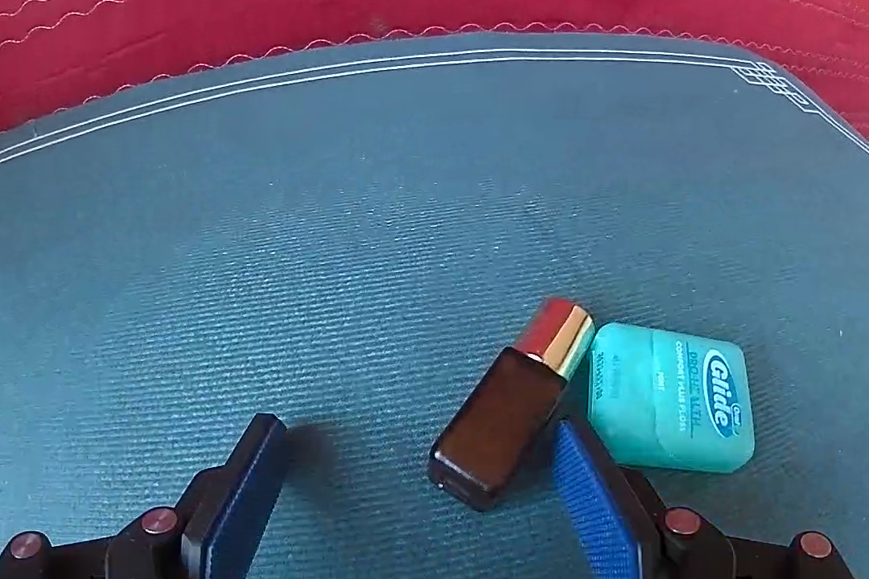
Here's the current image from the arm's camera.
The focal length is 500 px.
Which would take more copies to span the length of a table: the teal box at (667, 397) or the shiny metal cap at (560, 332)? -> the shiny metal cap
Does the right side of the frame lie nearer to the teal box at (667, 397) than the left side does? -> yes
If the shiny metal cap at (560, 332) were tagged 'small' and the teal box at (667, 397) tagged 'large', would the tags be wrong? -> no
Which of the shiny metal cap at (560, 332) or the small dark bottle at (475, 455) sits with a smaller gap to the image's upper border? -> the shiny metal cap
In a top-to-bottom list of what's in the photo, would the shiny metal cap at (560, 332) be placed ahead of the small dark bottle at (475, 455)? -> yes
If the robot grabbed at the view's centre and missed the teal box at (667, 397), which way should the next attempt move, left or right? -> right
